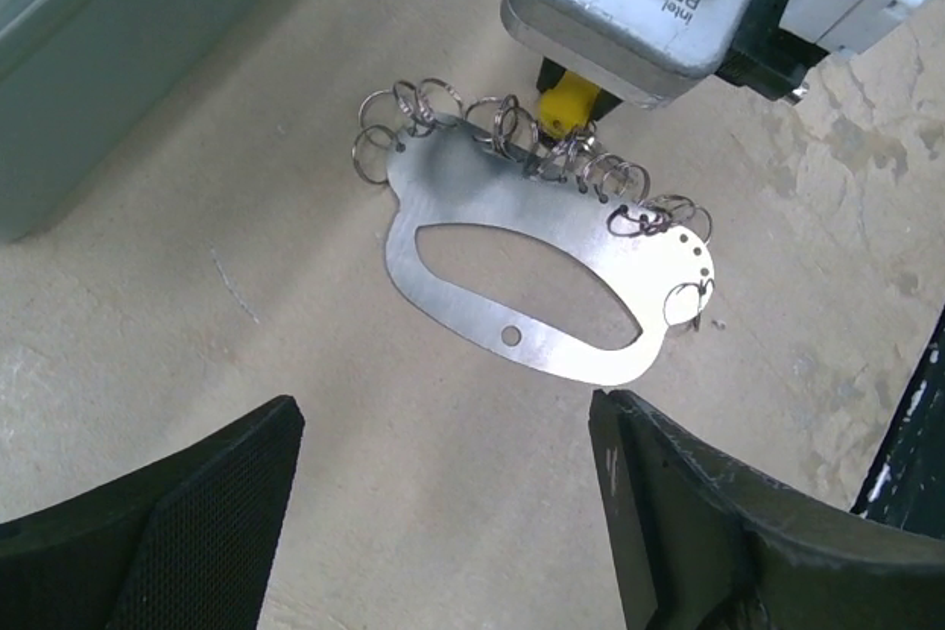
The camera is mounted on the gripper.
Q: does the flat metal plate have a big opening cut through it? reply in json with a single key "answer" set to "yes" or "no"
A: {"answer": "yes"}
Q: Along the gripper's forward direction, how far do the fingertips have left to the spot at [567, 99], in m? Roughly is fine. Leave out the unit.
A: 0.16
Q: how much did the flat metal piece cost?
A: can't tell from the photo
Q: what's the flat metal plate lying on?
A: a beige, scuffed surface
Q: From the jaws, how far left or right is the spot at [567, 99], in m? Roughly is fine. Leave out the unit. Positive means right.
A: 0.04
